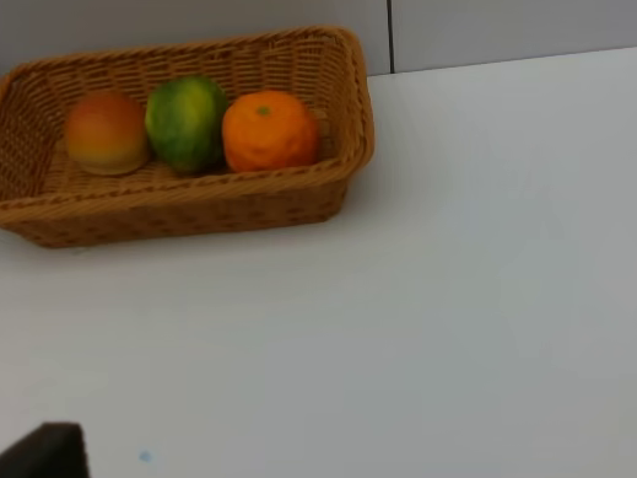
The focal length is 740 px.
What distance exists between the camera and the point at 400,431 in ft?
1.372

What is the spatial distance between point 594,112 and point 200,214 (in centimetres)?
32.9

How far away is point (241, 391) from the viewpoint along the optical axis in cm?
45.1

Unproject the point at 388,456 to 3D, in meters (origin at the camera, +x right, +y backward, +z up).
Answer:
(0.039, -0.408, -0.121)

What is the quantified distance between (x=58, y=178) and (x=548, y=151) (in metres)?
0.385

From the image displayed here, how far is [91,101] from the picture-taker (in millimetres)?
581

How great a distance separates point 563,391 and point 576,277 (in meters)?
0.092

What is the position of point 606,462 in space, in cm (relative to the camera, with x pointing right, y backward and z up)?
(15.4, -39.0, -11.9)

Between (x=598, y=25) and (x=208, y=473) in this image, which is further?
(x=598, y=25)

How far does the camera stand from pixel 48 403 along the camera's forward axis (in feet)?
1.518

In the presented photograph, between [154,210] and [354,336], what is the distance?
0.164m

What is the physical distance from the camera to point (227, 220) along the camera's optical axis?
0.533 metres

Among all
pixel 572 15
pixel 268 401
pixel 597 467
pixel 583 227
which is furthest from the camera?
pixel 572 15

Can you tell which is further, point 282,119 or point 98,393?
point 282,119

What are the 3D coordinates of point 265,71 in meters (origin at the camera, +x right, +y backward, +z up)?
(-0.044, -0.635, 0.141)

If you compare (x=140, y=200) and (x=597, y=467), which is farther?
(x=140, y=200)

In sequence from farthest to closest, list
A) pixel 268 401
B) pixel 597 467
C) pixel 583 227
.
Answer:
pixel 583 227 > pixel 268 401 > pixel 597 467

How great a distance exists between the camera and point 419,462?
1.322ft

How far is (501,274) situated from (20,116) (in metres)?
0.400

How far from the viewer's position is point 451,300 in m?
0.482

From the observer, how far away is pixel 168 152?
560 mm

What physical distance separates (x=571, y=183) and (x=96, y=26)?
0.412 meters

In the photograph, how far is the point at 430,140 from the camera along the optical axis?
60.4 centimetres
